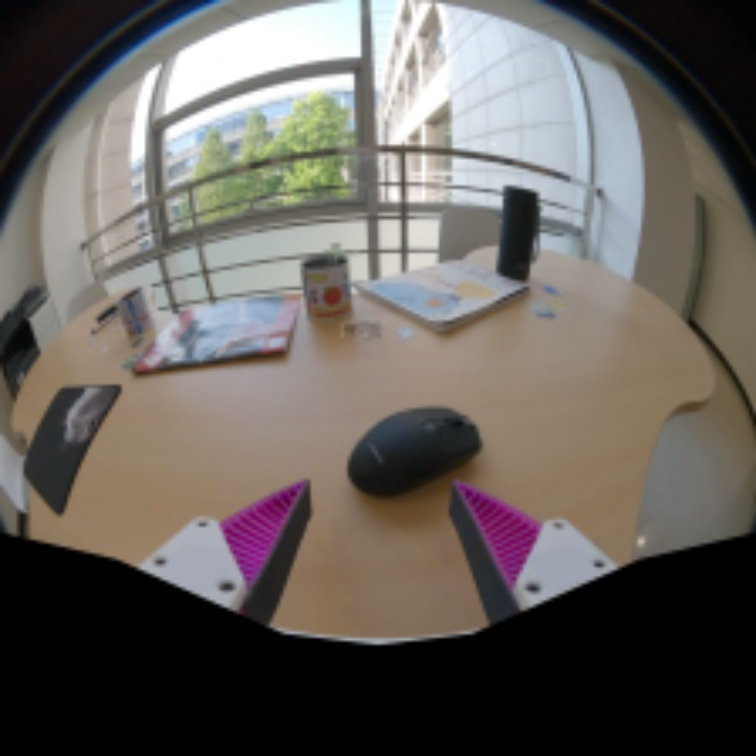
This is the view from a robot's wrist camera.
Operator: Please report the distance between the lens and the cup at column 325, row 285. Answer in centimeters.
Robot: About 39.6 centimeters from the camera.
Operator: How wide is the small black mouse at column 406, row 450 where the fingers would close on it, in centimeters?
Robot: It measures about 5.4 centimeters.
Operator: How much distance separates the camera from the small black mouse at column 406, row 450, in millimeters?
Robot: 208 millimeters, roughly.
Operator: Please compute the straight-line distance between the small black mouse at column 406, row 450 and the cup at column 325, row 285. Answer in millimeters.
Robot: It's about 278 millimeters.
